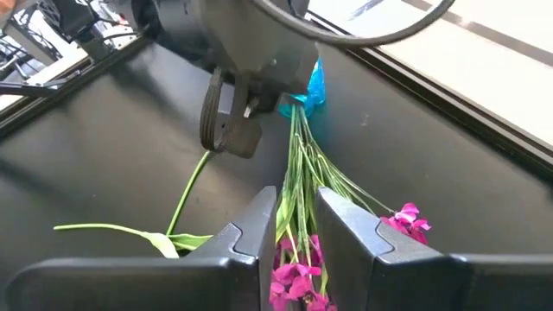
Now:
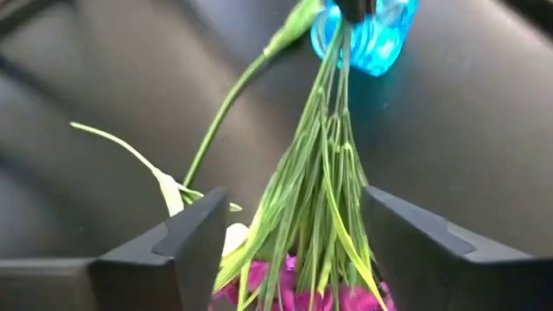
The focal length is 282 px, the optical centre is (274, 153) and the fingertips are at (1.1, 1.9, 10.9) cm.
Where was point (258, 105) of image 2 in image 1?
[221, 171]
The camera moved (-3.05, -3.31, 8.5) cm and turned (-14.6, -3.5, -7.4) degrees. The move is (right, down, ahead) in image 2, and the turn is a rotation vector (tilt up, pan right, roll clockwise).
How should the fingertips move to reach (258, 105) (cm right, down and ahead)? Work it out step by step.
Match in image 1: (221, 171)
Lens distortion: small, but the parallax is too slight for a reliable depth
Depth ~ 31.5 cm
Right of the camera = (x - centre x) * depth / focal length = (258 - 274) * 31.5 / 282 = -1.8 cm
Down from the camera = (y - centre y) * depth / focal length = (105 - 153) * 31.5 / 282 = -5.4 cm
From the fingertips = (right, down, depth) - fingertips = (-1.8, -5.4, 31.5) - (1.1, 1.9, 10.9) = (-2.9, -7.3, 20.6) cm
If I closed now, would that point be between the fingertips? no
